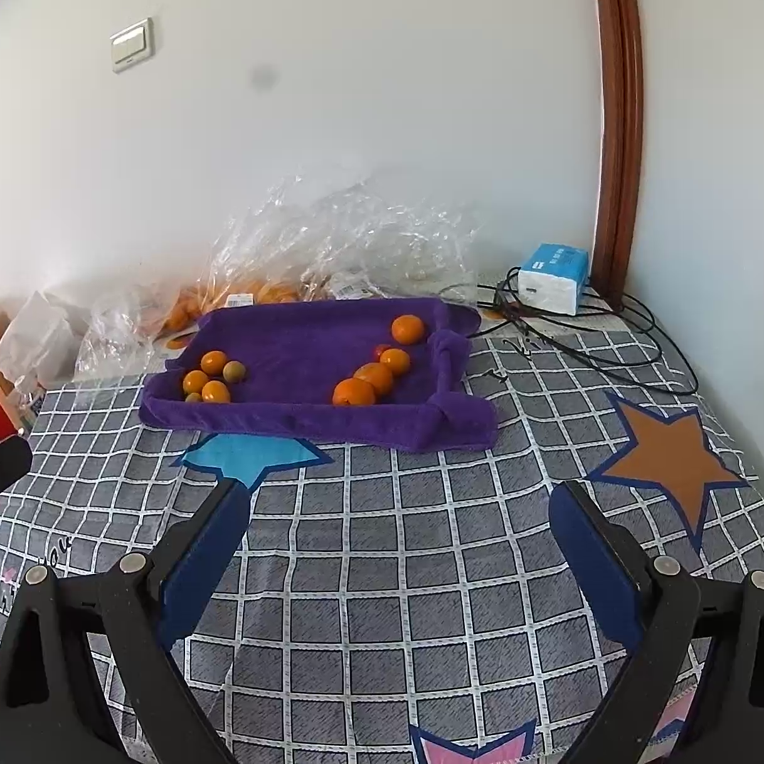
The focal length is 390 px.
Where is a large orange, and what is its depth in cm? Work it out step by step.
Position in the image: (352, 391)
Edge pixels: (334, 391), (374, 391)
Apparent size = 374 - 334 = 40 px
Actual size: about 3.9 cm
Depth = focal length * actual size / apparent size = 390 * 3.9 / 40 = 38.0 cm
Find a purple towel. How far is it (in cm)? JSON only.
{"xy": [296, 349], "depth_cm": 48.3}
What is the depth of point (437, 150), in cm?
53.4
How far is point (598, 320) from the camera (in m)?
0.51
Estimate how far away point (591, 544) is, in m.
0.08
